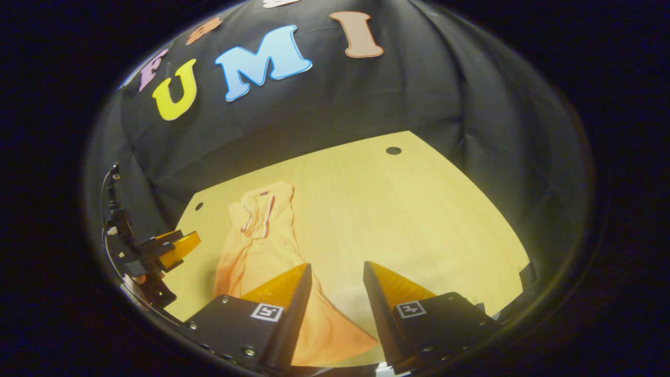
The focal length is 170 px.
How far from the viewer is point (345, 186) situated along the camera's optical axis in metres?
0.46

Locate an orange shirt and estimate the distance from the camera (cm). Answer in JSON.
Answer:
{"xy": [264, 235], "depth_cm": 35.6}

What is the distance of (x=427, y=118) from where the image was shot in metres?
0.55

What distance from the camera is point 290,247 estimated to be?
1.072ft

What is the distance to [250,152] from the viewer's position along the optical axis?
634 millimetres

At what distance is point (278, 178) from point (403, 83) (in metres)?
0.64

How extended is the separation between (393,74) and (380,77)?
56mm

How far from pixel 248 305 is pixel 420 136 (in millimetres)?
783

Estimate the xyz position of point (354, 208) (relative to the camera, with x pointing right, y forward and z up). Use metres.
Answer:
(0.041, 0.384, -0.042)

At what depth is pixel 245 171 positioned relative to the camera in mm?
693

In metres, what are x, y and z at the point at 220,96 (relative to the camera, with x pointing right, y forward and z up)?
(-0.457, 0.435, 0.433)

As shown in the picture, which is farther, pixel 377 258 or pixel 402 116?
pixel 402 116

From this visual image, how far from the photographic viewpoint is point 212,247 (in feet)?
1.20

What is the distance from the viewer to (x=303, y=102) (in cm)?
52.7

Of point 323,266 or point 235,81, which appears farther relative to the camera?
point 235,81

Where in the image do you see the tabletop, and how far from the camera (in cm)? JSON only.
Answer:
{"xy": [398, 220], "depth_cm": 32.4}

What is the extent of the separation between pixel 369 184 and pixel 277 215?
262 millimetres

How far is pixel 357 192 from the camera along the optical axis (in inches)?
16.72

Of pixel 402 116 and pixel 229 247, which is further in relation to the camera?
pixel 402 116
